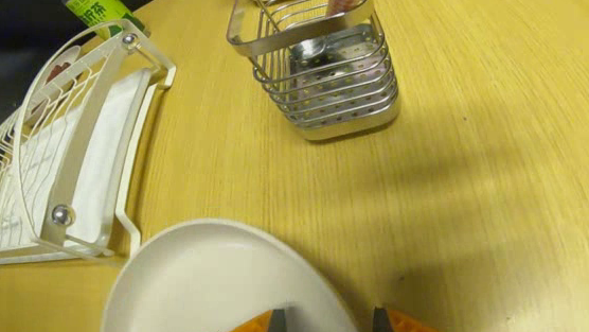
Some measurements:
How much more distant than the spot at (424, 232) is the spot at (85, 168)?

16.8 cm

From the spot at (201, 168), how far is the spot at (454, 216)?

18.1 cm

Give me the depth of the spot at (378, 55).

16.4 cm

Depth comparison between the spot at (123, 98) and the spot at (454, 216): which is farther?

the spot at (123, 98)

